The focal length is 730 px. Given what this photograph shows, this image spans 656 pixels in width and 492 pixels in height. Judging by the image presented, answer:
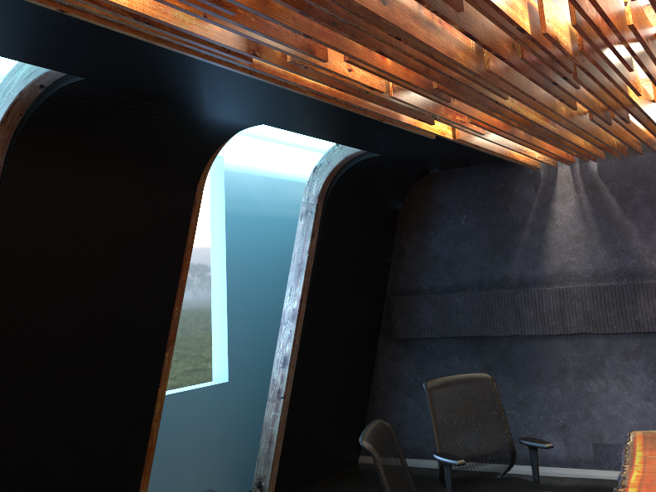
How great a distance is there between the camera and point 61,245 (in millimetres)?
4612

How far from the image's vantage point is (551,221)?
7.32 m

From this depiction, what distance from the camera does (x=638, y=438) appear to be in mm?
4780

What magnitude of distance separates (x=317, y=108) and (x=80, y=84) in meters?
1.51

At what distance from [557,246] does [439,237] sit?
1.29 m

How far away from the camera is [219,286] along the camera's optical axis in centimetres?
760

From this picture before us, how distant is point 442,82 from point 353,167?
305 cm

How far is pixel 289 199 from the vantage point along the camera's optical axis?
8.56 metres

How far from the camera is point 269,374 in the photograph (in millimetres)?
8041

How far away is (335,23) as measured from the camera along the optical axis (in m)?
2.92

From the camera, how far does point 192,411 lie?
7057 mm

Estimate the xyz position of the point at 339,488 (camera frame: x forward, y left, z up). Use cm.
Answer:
(751, -12, -229)

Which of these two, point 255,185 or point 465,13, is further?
point 255,185

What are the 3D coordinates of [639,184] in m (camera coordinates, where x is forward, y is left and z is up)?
(6.85, -2.99, 0.58)

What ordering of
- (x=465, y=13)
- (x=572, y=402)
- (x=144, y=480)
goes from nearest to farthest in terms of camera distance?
(x=465, y=13), (x=144, y=480), (x=572, y=402)

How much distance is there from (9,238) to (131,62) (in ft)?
4.51

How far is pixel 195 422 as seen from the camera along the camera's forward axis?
708 cm

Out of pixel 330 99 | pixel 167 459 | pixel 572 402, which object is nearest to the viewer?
pixel 330 99

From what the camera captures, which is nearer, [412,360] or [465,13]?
[465,13]

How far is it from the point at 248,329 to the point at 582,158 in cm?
377

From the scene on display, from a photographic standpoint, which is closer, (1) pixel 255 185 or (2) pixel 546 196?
(2) pixel 546 196

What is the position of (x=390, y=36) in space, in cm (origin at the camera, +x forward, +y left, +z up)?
(319, -28, 94)

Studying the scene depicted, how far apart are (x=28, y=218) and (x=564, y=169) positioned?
199 inches
